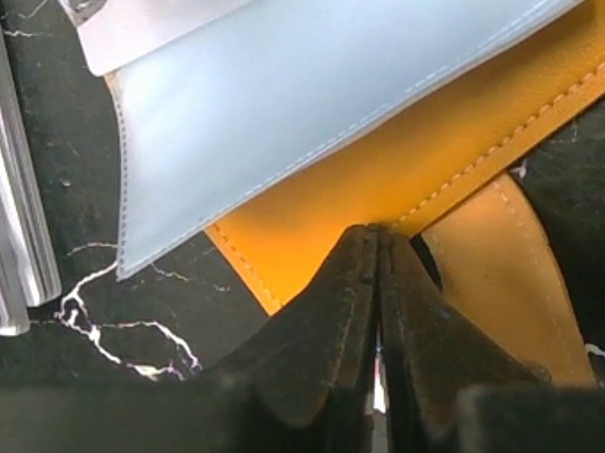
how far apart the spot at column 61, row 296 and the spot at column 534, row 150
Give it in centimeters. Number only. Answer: 14.1
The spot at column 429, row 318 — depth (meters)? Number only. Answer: 0.098
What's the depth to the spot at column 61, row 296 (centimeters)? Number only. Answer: 21.9
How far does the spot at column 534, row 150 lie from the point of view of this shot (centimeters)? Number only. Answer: 13.0
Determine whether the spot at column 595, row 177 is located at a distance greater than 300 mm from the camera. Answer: No.
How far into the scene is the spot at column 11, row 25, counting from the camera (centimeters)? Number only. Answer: 19.8
